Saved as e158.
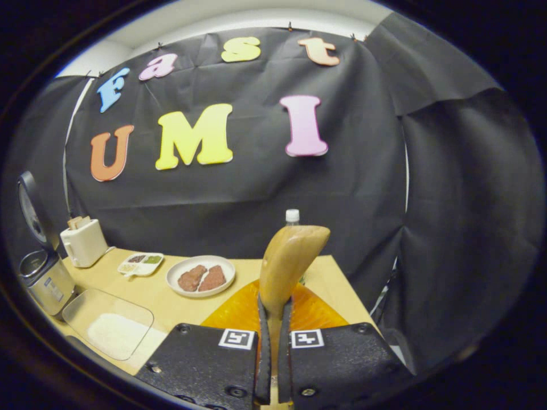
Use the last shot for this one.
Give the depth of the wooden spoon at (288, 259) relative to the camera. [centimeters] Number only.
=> 9.4
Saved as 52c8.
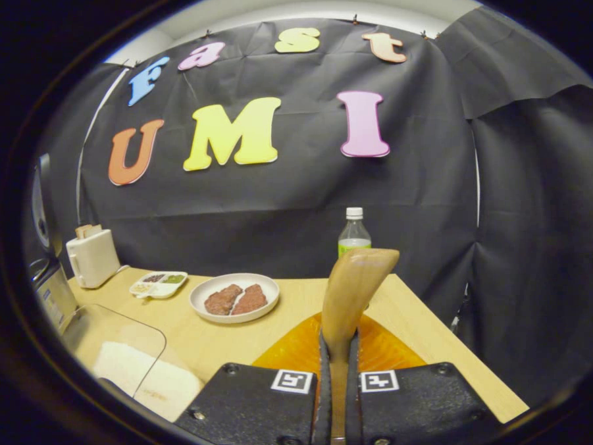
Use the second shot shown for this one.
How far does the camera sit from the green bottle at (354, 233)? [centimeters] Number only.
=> 37.2
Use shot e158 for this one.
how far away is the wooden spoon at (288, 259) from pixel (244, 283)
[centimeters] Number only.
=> 42.4
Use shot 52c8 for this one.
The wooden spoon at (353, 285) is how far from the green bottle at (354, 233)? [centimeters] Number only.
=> 29.1
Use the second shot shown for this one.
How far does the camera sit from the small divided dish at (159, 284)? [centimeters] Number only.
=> 47.8
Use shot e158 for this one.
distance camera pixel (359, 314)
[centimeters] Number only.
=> 28.7
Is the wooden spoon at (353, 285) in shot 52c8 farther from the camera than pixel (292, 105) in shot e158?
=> nope
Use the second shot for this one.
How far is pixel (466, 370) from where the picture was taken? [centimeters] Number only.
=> 14.1
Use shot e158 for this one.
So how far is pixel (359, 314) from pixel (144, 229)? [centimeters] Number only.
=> 91.8
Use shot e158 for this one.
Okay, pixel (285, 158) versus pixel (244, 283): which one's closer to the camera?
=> pixel (244, 283)
